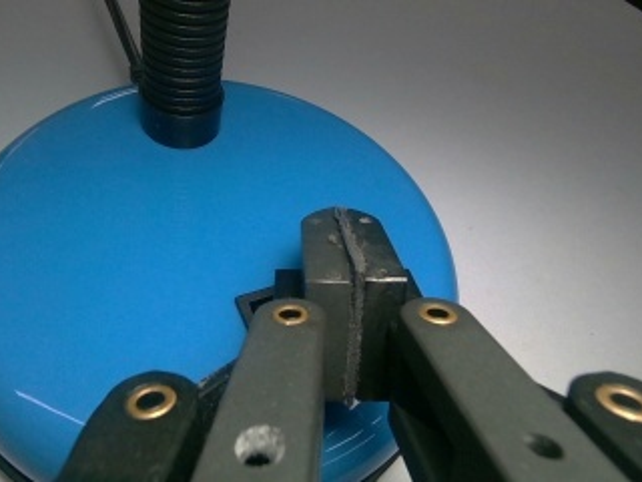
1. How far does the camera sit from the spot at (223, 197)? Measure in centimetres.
Maybe 11.8 centimetres.
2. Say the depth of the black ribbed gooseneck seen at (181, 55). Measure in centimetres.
10.8 centimetres, roughly.
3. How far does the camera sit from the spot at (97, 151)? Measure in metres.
Roughly 0.118 metres.
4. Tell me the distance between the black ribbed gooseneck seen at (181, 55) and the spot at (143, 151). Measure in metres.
It comes to 0.030 metres.
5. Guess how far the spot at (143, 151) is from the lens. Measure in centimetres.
It's about 12.1 centimetres away.
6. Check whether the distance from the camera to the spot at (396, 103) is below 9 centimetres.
nope
